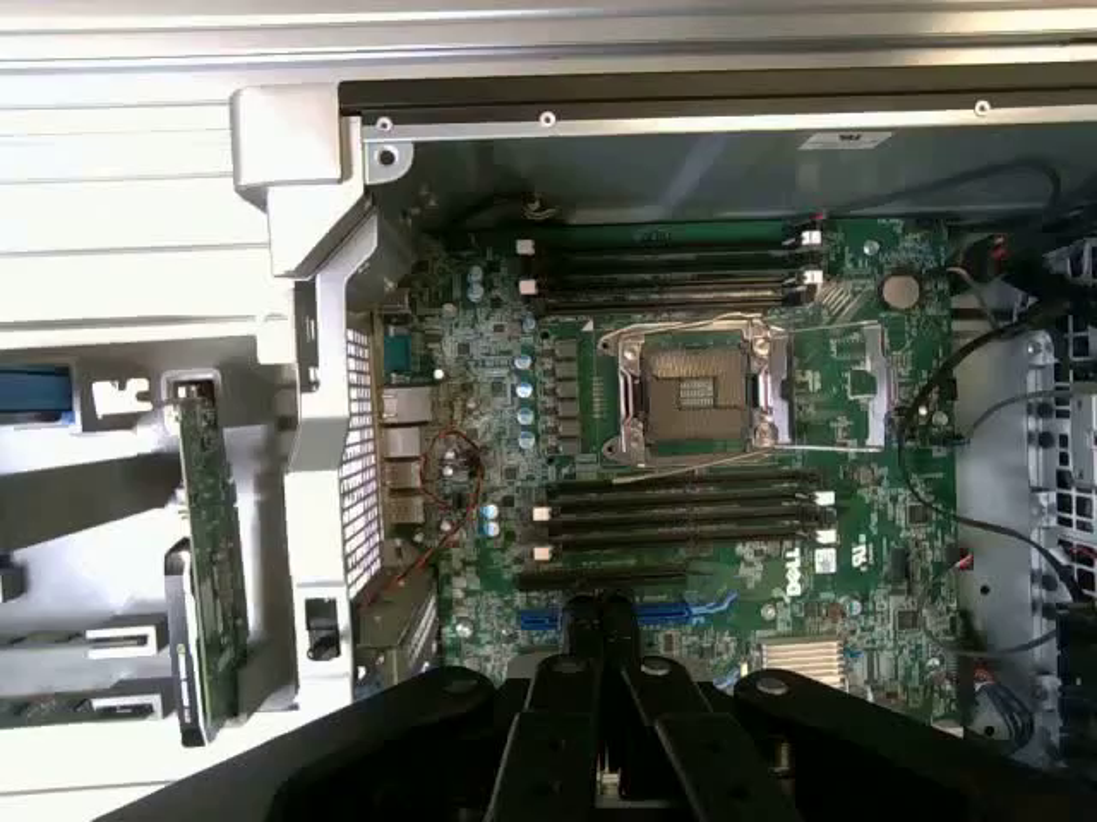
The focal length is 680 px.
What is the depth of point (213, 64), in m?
0.364
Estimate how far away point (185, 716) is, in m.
0.298
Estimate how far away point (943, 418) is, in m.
0.365
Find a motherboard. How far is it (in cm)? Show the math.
Position in the image: (669, 401)
Edge pixels: (402, 480), (899, 472)
Span in the image = √((899 − 402)² + (480 − 472)²) = 497 px
Physical span ≈ 26.8 cm
Distance from the camera = focal length × physical span ÷ span in the image = 680 × 26.8 ÷ 497 = 36.7 cm
